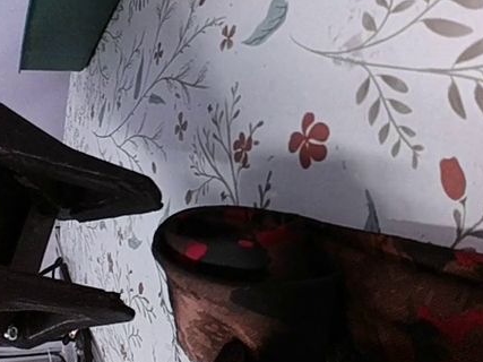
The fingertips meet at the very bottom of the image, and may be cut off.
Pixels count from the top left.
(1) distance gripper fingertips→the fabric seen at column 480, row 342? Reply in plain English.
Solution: The Euclidean distance from the gripper fingertips to the fabric seen at column 480, row 342 is 2.0 inches.
